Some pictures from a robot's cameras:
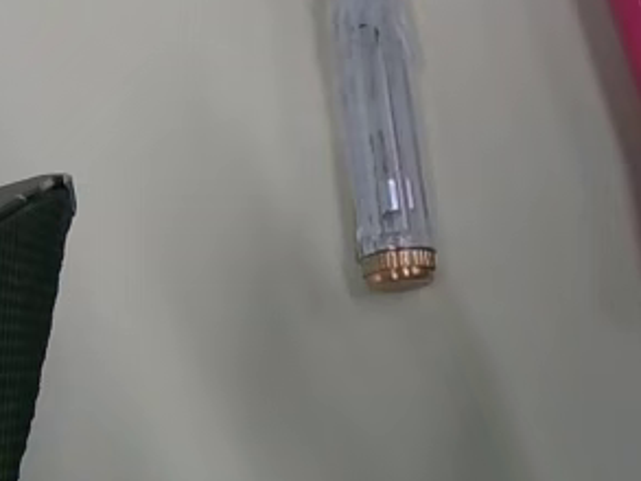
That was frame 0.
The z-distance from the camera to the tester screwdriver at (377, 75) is 150 millimeters.
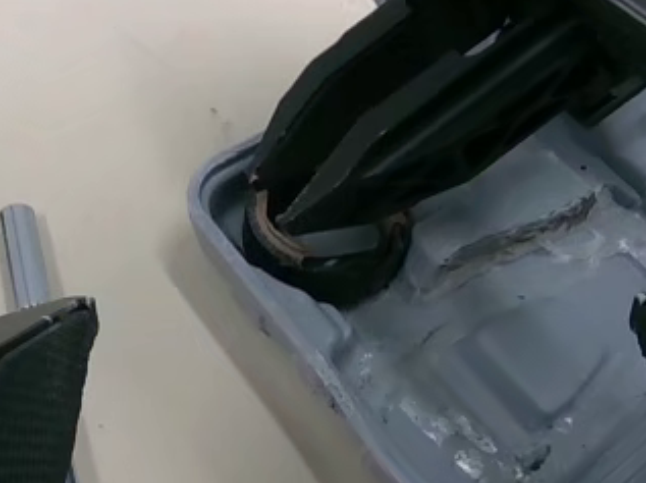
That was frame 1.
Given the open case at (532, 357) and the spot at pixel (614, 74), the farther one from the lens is the open case at (532, 357).
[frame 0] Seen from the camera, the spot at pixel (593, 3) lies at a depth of 165 millimeters.
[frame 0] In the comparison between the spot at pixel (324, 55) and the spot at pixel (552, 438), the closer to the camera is the spot at pixel (552, 438).
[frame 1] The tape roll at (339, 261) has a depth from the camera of 195 millimeters.
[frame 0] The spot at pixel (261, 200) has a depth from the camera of 154 millimeters.
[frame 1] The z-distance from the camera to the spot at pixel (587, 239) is 227 millimeters.
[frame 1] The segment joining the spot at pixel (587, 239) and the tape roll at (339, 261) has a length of 77 millimeters.
